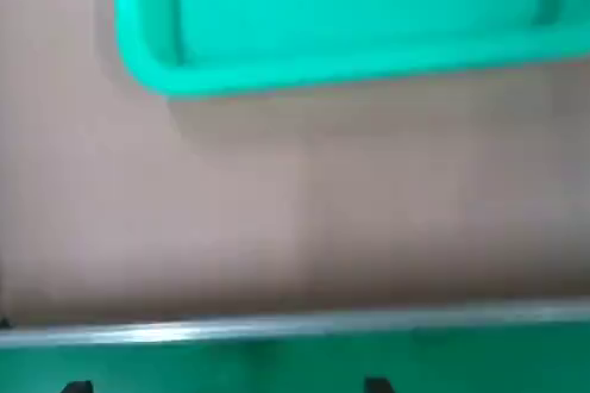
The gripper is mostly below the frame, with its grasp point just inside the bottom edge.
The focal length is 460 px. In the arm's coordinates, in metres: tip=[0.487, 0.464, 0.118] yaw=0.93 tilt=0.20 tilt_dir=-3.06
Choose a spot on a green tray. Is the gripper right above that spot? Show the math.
Green tray: pixel (224, 11)
Spot straight below the gripper: (252, 351)
Offset right in the image ≈ -0.026 m
Offset up in the image ≈ 0.183 m
Image right, in the arm's axes = (cos(yaw), sin(yaw)) = (cos(0.93), sin(0.93)) = (0.598, 0.802)
Image up, in the arm's axes = (-sin(yaw), cos(yaw)) = (-0.802, 0.598)
Move = offset right × image right + offset up × image up = -0.026 × (0.598, 0.802) + 0.183 × (-0.802, 0.598) = (-0.162, 0.089) m
Goal = tip + move = (0.487, 0.464) + (-0.162, 0.089) = (0.325, 0.553) m
Length of the move = √((-0.162)² + 0.089²) = 0.185 m
Lined up (within 0.02 m)? 0.185 ≥ 0.02, so no
